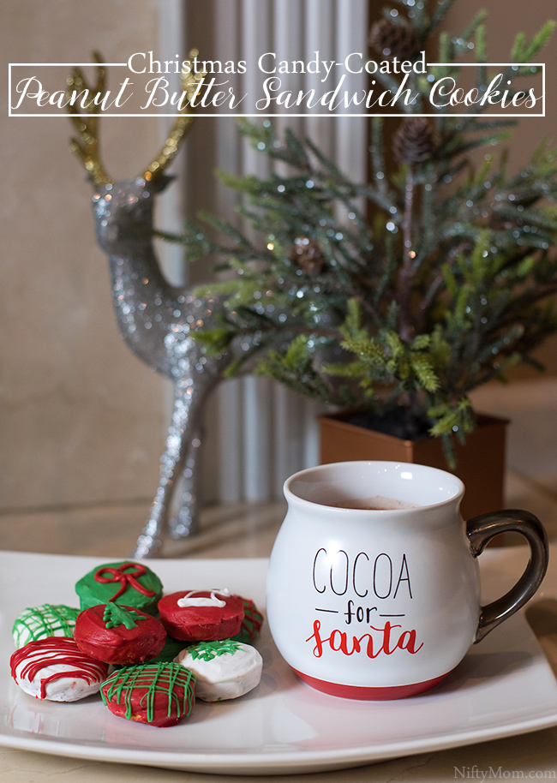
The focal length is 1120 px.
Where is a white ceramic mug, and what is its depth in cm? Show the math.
Pixel: (386, 577)
Opposite edges: (267, 616), (540, 526)
Size in pixels = sqrt((540 - 267)**2 + (616 - 526)**2) = 287 px
Actual size ~ 14.2 cm
Distance from the camera = focal length * actual size / size in pixels = 1120 * 14.2 / 287 = 55.4 cm
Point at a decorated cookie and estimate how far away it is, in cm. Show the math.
Pixel: (56, 670)
Opposite edges: (10, 662), (104, 678)
Size in pixels = sqrt((104 - 10)**2 + (678 - 662)**2) = 95 px
Actual size ~ 4.8 cm
Distance from the camera = focal length * actual size / size in pixels = 1120 * 4.8 / 95 = 56.6 cm
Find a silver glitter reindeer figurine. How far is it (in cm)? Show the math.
Pixel: (152, 309)
Opposite edges: (98, 56), (190, 532)
Size in pixels = sqrt((190 - 98)**2 + (532 - 56)**2) = 485 px
Actual size ~ 37.3 cm
Distance from the camera = focal length * actual size / size in pixels = 1120 * 37.3 / 485 = 86.1 cm
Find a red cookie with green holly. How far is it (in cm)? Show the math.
Pixel: (119, 634)
Opposite edges: (75, 627), (164, 641)
Size in pixels = sqrt((164 - 75)**2 + (641 - 627)**2) = 90 px
Actual size ~ 4.5 cm
Distance from the camera = focal length * actual size / size in pixels = 1120 * 4.5 / 90 = 56.0 cm
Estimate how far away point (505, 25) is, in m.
1.069
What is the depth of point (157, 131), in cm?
94.7
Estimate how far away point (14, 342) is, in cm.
95.9
